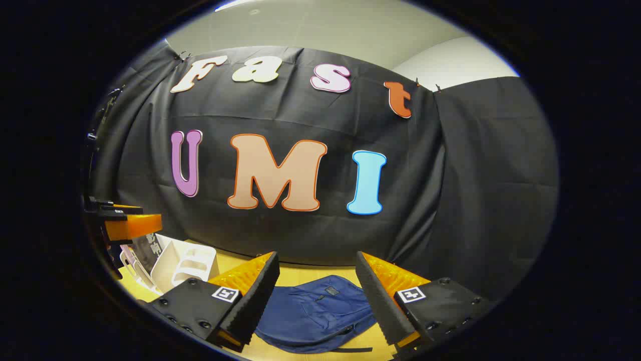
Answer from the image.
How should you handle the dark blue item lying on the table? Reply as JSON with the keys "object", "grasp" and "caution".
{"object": "dark blue fabric bag", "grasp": "pinch a raised fold or strap of the fabric between both fingers and lift slowly", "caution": "it is soft and may sag or shift as it is lifted"}
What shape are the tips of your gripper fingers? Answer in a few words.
Wedge-shaped, tapering to a point
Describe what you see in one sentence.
A fisheye view shows two black and orange gripper fingers over a yellowish table with a dark blue fabric bag on it, in front of a black cloth backdrop with colourful letters reading "Fast UMI".
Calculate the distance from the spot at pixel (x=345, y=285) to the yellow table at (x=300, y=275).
22.6 cm
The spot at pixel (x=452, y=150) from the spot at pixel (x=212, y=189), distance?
121.6 cm
